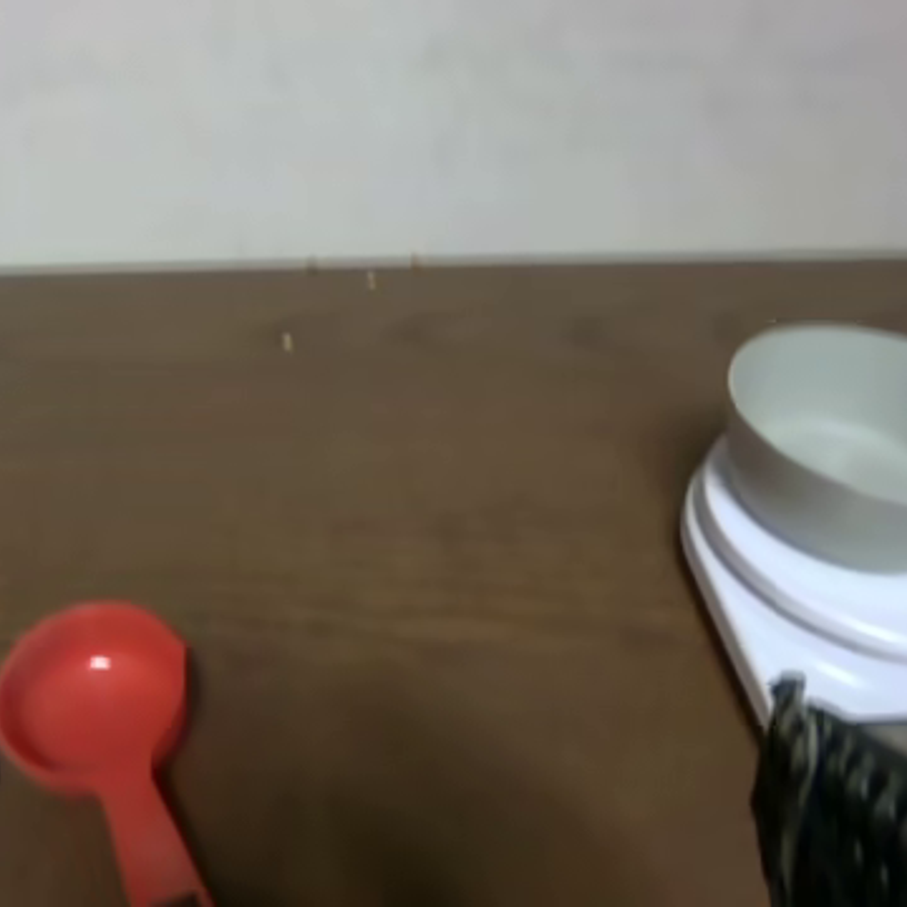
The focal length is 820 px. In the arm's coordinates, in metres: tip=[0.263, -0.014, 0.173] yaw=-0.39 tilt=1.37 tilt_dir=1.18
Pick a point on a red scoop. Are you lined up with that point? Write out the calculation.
Red scoop: pixel (96, 668)
Where the gripper would land, going straight down: below the picture
Offset right in the picture ≈ -0.105 m
Offset up in the picture ≈ 0.136 m
Picture right, in the arm's axes = (cos(yaw), sin(yaw)) = (cos(-0.39), sin(-0.39)) = (0.925, -0.380)
Picture up, in the arm's axes = (-sin(yaw), cos(yaw)) = (0.380, 0.925)
Move = offset right * picture right + offset up * picture up = -0.105 * (0.925, -0.380) + 0.136 * (0.380, 0.925) = (-0.045, 0.166) m
Target = tip + move = (0.263, -0.014) + (-0.045, 0.166) = (0.218, 0.152) m
Distance to move = sqrt((-0.045)^2 + 0.166^2) = 0.172 m
Lined up (within 0.02 m)? 0.172 >= 0.02, so no
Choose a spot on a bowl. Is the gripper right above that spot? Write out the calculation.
Bowl: pixel (890, 444)
Where the gripper would land, going straight down: below the picture
Offset right in the picture ≈ 0.230 m
Offset up in the picture ≈ 0.238 m
Picture right, in the arm's axes = (cos(yaw), sin(yaw)) = (cos(-0.39), sin(-0.39)) = (0.925, -0.380)
Picture up, in the arm's axes = (-sin(yaw), cos(yaw)) = (0.380, 0.925)
Move = offset right * picture right + offset up * picture up = 0.230 * (0.925, -0.380) + 0.238 * (0.380, 0.925) = (0.303, 0.133) m
Target = tip + move = (0.263, -0.014) + (0.303, 0.133) = (0.566, 0.119) m
Distance to move = sqrt(0.303^2 + 0.133^2) = 0.331 m
Lined up (within 0.02 m)? 0.331 >= 0.02, so no
